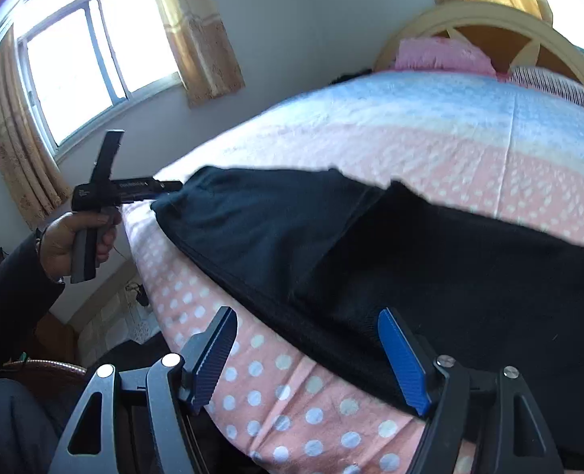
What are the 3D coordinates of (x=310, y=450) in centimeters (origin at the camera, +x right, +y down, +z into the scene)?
(0.7, 10.9, 9.1)

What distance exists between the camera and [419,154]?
281 millimetres

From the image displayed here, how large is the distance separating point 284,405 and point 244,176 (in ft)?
0.94

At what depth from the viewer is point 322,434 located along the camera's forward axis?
9.7 centimetres

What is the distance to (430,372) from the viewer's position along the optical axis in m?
0.06

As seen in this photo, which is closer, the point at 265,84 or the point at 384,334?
the point at 384,334

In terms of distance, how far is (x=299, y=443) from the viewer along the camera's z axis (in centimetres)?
9.6

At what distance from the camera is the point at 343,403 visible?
10.8 centimetres

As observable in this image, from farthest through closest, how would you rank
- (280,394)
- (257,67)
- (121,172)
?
(257,67) → (121,172) → (280,394)

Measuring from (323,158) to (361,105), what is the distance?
32.2cm

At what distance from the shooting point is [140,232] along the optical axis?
1.165ft

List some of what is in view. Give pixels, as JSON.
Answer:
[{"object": "dark sleeve", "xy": [10, 290]}]

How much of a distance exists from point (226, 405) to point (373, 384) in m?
0.09

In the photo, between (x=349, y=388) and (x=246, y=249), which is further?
(x=246, y=249)

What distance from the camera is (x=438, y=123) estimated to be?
1.127ft

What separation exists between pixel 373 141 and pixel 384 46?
1790 millimetres

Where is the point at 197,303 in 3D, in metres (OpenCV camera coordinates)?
(-0.082, 0.057, 0.198)

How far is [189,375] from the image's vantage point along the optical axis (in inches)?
2.64
